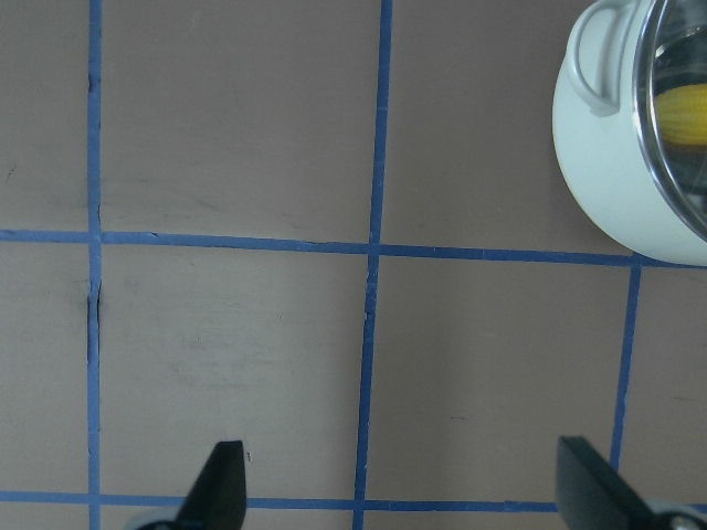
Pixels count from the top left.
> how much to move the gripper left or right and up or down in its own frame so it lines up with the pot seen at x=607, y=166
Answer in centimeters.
right 16.2, then up 10.7
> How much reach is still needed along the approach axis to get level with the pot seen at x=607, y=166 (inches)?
8.2
